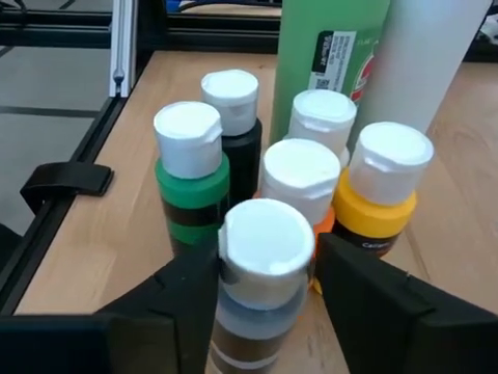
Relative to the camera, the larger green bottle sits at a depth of 14.9 cm.
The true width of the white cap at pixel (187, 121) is 2.5 cm.
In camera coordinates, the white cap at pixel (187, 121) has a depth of 13.5 cm.
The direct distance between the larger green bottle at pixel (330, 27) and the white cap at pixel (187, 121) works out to 7.7 cm.
